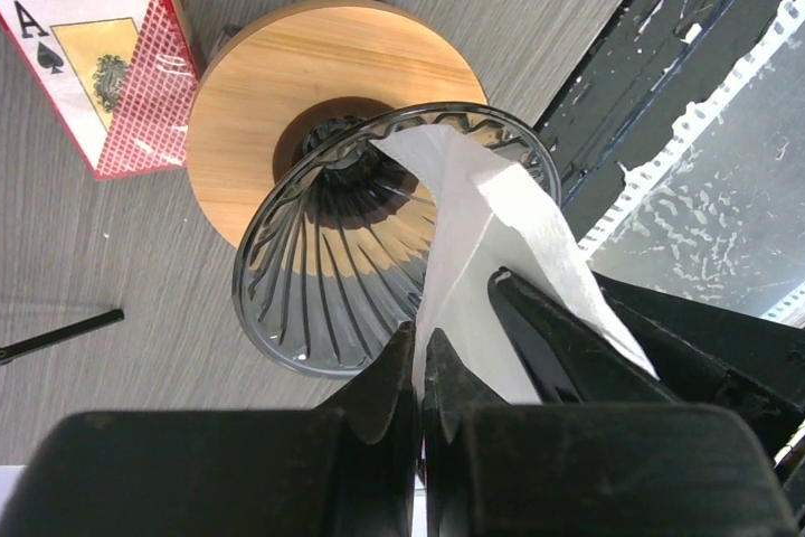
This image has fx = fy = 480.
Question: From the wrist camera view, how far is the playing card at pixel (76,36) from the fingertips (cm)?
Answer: roughly 19.1 centimetres

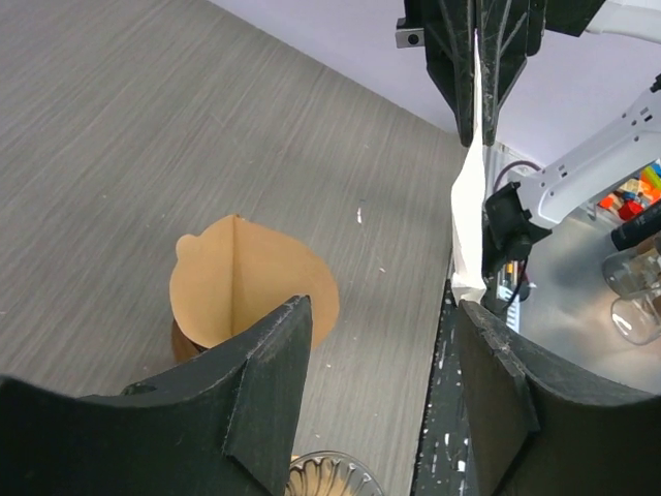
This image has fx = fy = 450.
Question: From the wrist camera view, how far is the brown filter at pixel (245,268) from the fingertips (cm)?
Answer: roughly 20.4 centimetres

